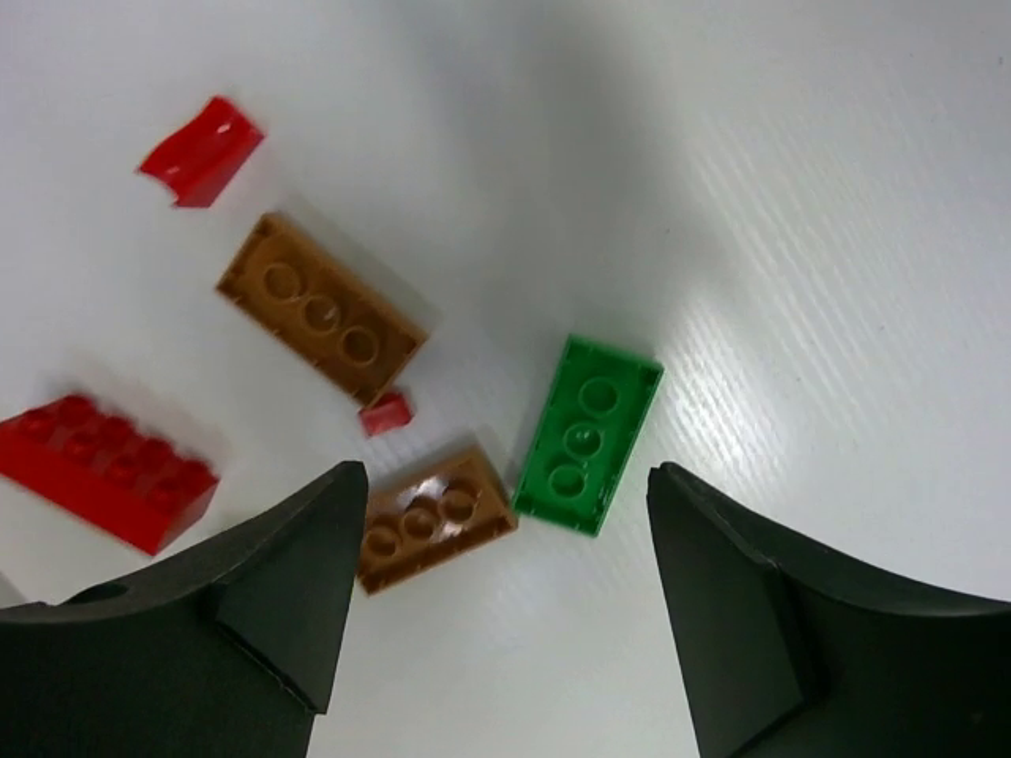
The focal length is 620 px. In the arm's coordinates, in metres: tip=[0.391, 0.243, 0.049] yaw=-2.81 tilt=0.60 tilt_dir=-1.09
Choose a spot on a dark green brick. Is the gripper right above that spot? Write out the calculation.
Dark green brick: pixel (588, 435)
Spot straight below the gripper: (526, 398)
Error right in the picture ≈ 0.022 m
Error up in the picture ≈ -0.011 m
Picture right, in the arm's axes = (cos(yaw), sin(yaw)) = (cos(-2.81), sin(-2.81)) = (-0.946, -0.326)
Picture up, in the arm's axes = (-sin(yaw), cos(yaw)) = (0.326, -0.946)
Move = error right × picture right + error up × picture up = 0.022 × (-0.946, -0.326) + (-0.011) × (0.326, -0.946) = (-0.024, 0.003) m
Target = tip + move = (0.391, 0.243) + (-0.024, 0.003) = (0.367, 0.246) m
Distance to move = √((-0.024)² + 0.003²) = 0.024 m
Lined up (within 0.02 m)? 0.024 ≥ 0.02, so no
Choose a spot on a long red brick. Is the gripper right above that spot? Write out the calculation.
Long red brick: pixel (103, 458)
Spot straight below the gripper: (526, 398)
Error right in the picture ≈ -0.143 m
Error up in the picture ≈ -0.019 m
Picture right, in the arm's axes = (cos(yaw), sin(yaw)) = (cos(-2.81), sin(-2.81)) = (-0.946, -0.326)
Picture up, in the arm's axes = (-sin(yaw), cos(yaw)) = (0.326, -0.946)
Move = error right × picture right + error up × picture up = -0.143 × (-0.946, -0.326) + (-0.019) × (0.326, -0.946) = (0.129, 0.065) m
Target = tip + move = (0.391, 0.243) + (0.129, 0.065) = (0.520, 0.308) m
Distance to move = √(0.129² + 0.065²) = 0.144 m
Lined up (within 0.02 m)? 0.144 ≥ 0.02, so no
